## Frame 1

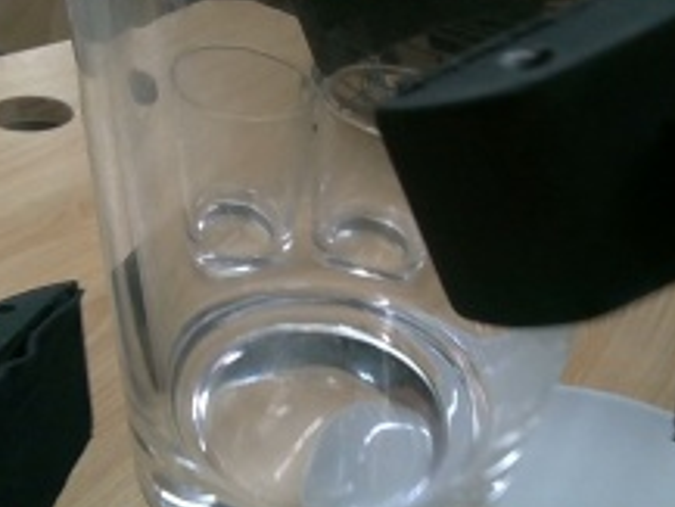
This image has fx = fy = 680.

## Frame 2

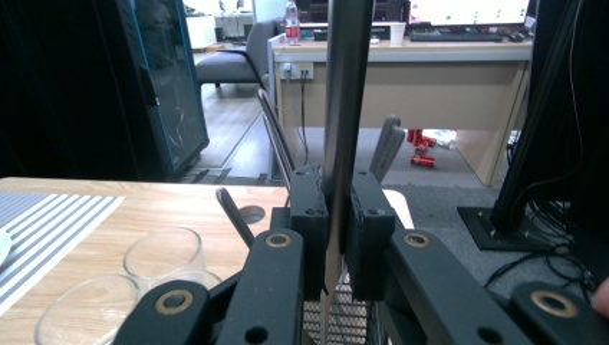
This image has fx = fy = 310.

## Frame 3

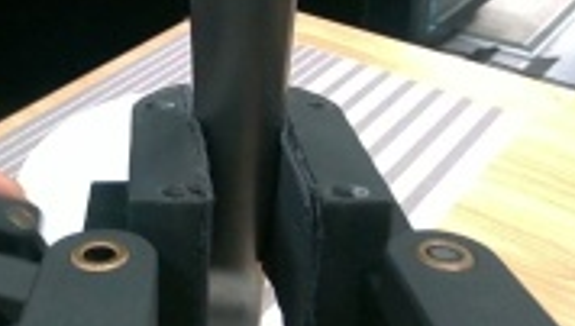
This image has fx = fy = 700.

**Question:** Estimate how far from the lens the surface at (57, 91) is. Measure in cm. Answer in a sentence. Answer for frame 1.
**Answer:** Measured from the camera, the surface at (57, 91) is 43.4 cm away.

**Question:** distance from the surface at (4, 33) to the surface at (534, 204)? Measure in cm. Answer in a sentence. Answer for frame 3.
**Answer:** The distance of the surface at (4, 33) from the surface at (534, 204) is about 109.2 cm.

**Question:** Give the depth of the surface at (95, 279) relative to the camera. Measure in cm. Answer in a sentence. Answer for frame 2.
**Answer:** From where the picture was taken, the surface at (95, 279) is about 27.7 cm away.

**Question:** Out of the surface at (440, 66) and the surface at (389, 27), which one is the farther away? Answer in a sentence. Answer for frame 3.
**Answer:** Of the pair the surface at (440, 66) and the surface at (389, 27), the one farther out is the surface at (389, 27).

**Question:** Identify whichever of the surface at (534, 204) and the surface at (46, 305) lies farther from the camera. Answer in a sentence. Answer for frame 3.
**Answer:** Looking at the surface at (534, 204) and the surface at (46, 305), the one further back is the surface at (534, 204).

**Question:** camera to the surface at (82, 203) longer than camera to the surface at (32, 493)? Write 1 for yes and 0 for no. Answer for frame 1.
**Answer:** 1

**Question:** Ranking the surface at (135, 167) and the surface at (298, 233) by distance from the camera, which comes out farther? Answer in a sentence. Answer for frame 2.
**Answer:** Of the surface at (135, 167) and the surface at (298, 233), the camera is farther from the surface at (135, 167).

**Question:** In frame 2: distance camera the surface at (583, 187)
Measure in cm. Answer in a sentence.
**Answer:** The range from the camera to the surface at (583, 187) is 109.6 cm.

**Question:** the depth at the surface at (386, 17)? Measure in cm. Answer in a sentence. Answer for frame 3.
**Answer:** The surface at (386, 17) sits 164.1 cm from the camera.

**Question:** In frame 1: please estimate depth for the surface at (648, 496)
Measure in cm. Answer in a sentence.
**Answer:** The distance from the camera to the surface at (648, 496) comes out to 23.2 cm.

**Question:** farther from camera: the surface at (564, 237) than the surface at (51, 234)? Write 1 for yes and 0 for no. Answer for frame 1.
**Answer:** 0

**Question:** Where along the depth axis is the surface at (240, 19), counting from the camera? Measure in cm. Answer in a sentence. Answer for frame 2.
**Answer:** From where the picture was taken, the surface at (240, 19) is about 478.4 cm away.

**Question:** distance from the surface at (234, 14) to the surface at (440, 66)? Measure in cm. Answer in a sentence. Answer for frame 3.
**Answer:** The straight-line distance between the surface at (234, 14) and the surface at (440, 66) is 53.8 cm.

